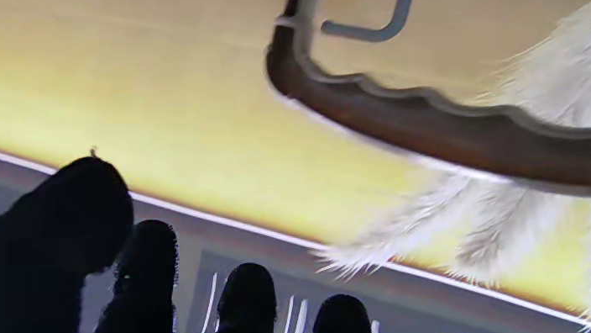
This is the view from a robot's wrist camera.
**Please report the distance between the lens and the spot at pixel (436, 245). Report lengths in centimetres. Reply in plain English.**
The spot at pixel (436, 245) lies at roughly 35.4 centimetres from the camera.

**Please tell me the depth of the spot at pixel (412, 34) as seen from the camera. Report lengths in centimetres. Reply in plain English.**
Looking through the camera, the spot at pixel (412, 34) is about 34.8 centimetres away.

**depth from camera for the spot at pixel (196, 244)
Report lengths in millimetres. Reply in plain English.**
The depth of the spot at pixel (196, 244) is 432 millimetres.

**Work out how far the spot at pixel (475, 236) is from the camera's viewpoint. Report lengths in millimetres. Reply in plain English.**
The spot at pixel (475, 236) has a depth from the camera of 340 millimetres.

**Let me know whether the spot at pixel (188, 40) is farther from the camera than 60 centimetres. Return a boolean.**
False

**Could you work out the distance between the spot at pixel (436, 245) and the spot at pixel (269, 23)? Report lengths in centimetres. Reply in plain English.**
In the real scene, the spot at pixel (436, 245) and the spot at pixel (269, 23) are separated by 22.1 centimetres, point to point.

